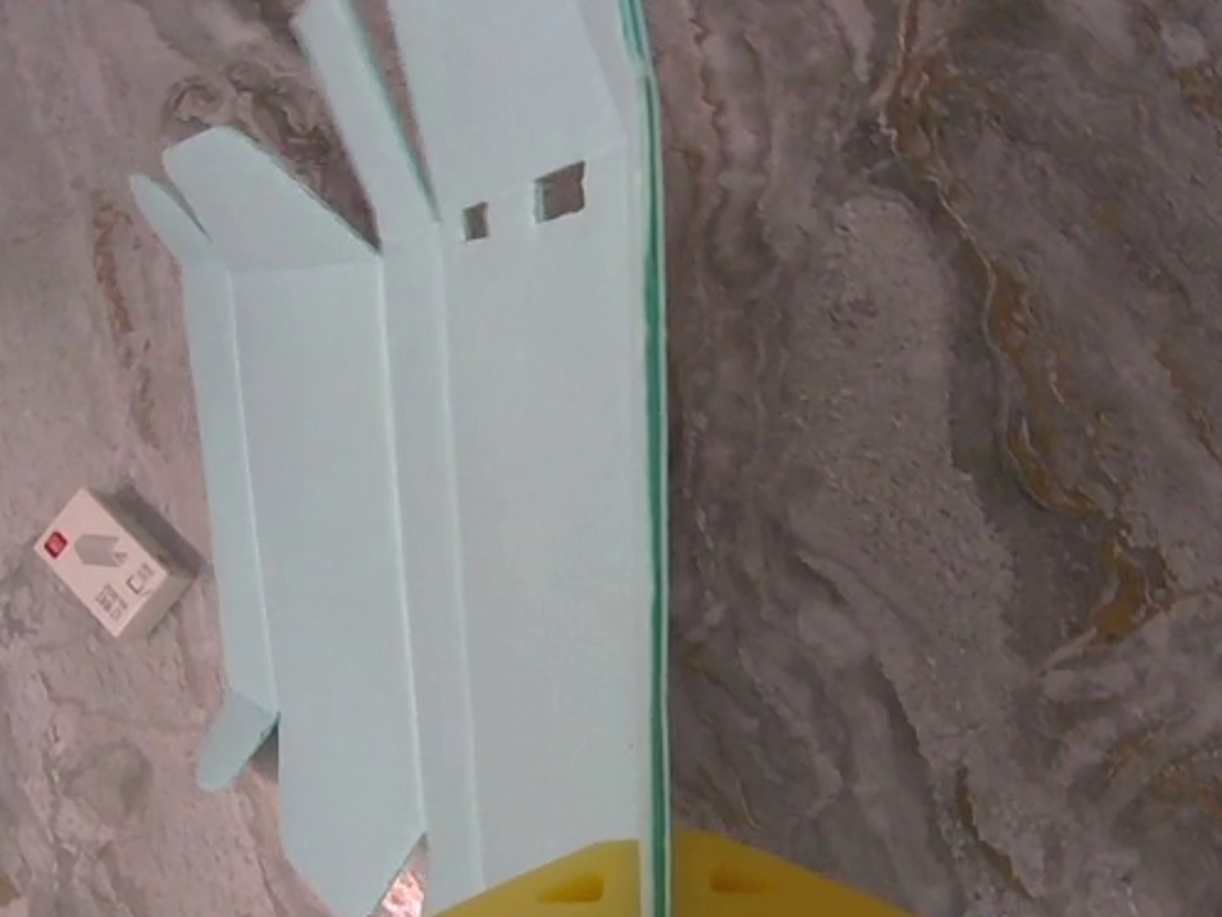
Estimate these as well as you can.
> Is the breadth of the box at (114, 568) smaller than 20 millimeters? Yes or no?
No.
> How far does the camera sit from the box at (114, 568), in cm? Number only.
34.9
